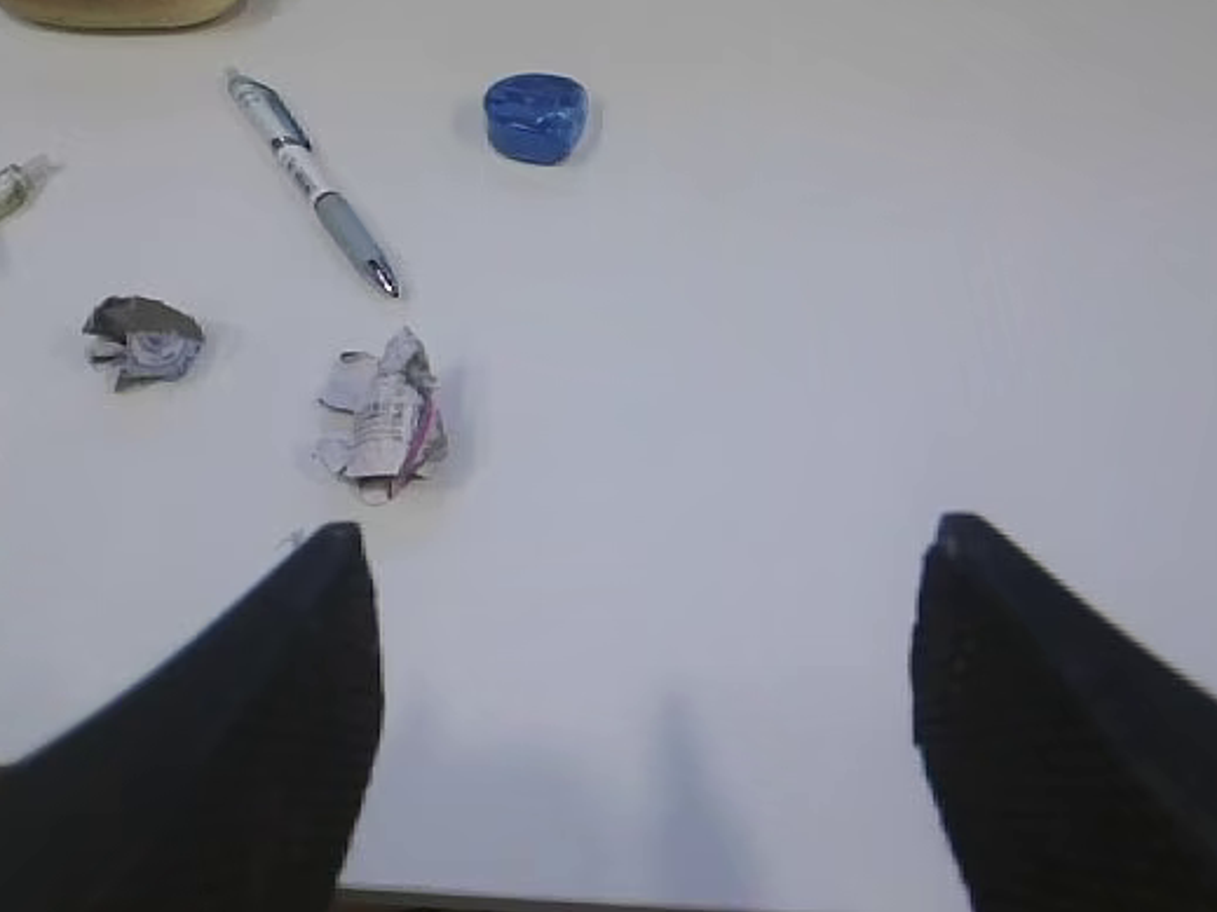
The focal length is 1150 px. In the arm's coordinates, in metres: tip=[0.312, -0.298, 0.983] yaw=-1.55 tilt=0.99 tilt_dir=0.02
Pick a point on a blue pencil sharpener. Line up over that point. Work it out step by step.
Blue pencil sharpener: pixel (535, 109)
Spot straight below the gripper: (628, 846)
Offset right in the image ≈ -0.034 m
Offset up in the image ≈ 0.273 m
Image right, in the arm's axes = (cos(yaw), sin(yaw)) = (cos(-1.55), sin(-1.55)) = (0.021, -1.000)
Image up, in the arm's axes = (-sin(yaw), cos(yaw)) = (1.000, 0.021)
Move = offset right × image right + offset up × image up = -0.034 × (0.021, -1.000) + 0.273 × (1.000, 0.021) = (0.272, 0.040) m
Goal = tip + move = (0.312, -0.298) + (0.272, 0.040) = (0.584, -0.258) m
Distance to move = √(0.272² + 0.040²) = 0.275 m
Already lined up (within 0.02 m)? 0.275 ≥ 0.02, so no
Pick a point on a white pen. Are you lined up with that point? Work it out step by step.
White pen: pixel (254, 97)
Spot straight below the gripper: (628, 846)
Offset right in the image ≈ -0.151 m
Offset up in the image ≈ 0.286 m
Image right, in the arm's axes = (cos(yaw), sin(yaw)) = (cos(-1.55), sin(-1.55)) = (0.021, -1.000)
Image up, in the arm's axes = (-sin(yaw), cos(yaw)) = (1.000, 0.021)
Move = offset right × image right + offset up × image up = -0.151 × (0.021, -1.000) + 0.286 × (1.000, 0.021) = (0.283, 0.157) m
Goal = tip + move = (0.312, -0.298) + (0.283, 0.157) = (0.595, -0.141) m
Distance to move = √(0.283² + 0.157²) = 0.324 m
Lined up (within 0.02 m)? 0.324 ≥ 0.02, so no
